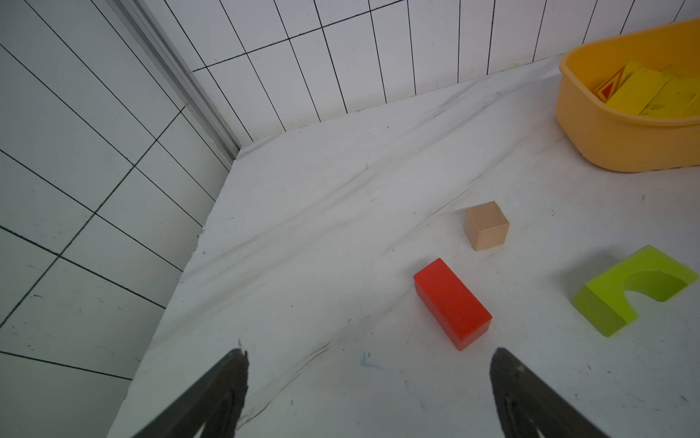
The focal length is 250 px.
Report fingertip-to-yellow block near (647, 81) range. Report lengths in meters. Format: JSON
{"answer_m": 0.391}

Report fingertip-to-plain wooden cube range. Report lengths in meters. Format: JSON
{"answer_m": 0.177}

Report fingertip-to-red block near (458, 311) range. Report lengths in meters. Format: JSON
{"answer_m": 0.113}

